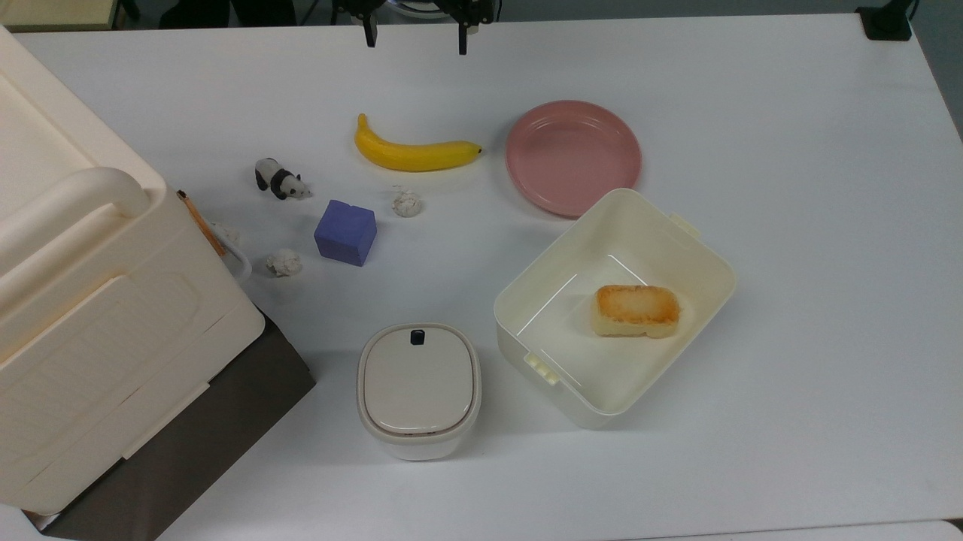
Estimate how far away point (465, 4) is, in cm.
63.6
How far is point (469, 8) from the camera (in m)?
0.632
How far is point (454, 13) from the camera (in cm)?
62.3
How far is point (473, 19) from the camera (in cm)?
63.3
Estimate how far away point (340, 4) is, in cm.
62.5
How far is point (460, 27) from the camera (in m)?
0.641
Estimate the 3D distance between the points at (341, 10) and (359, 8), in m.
0.018
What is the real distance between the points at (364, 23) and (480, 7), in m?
0.117
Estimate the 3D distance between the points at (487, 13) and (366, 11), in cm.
11.4
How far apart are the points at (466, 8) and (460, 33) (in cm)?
2.3
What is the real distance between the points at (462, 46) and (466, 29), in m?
0.019
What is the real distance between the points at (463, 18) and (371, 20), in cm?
9.4
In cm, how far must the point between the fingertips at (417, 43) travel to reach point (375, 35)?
4.3
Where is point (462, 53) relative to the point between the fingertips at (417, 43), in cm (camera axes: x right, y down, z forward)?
4.6, 1.3, -0.9
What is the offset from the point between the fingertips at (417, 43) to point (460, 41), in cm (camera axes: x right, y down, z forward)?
4.4, 0.6, -2.2
